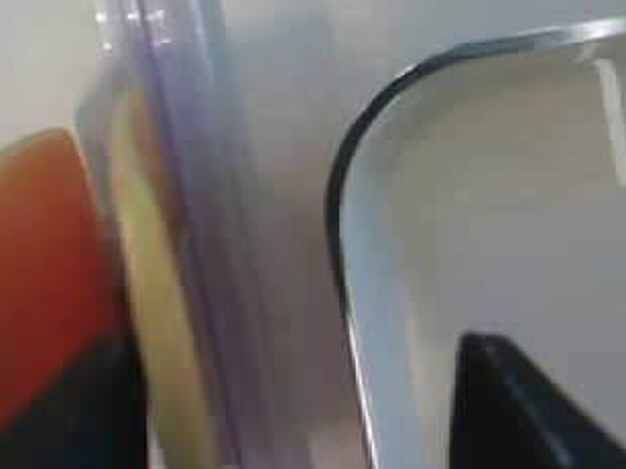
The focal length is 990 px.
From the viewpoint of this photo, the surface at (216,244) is 193 millimeters away.
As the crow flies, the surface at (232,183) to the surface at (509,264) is 56 millimeters.
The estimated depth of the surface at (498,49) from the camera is 180 millimeters.
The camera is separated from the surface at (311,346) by 201 millimeters.
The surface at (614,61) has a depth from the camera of 183 millimeters.
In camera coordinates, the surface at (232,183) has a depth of 190 millimeters.
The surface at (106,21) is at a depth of 181 millimeters.
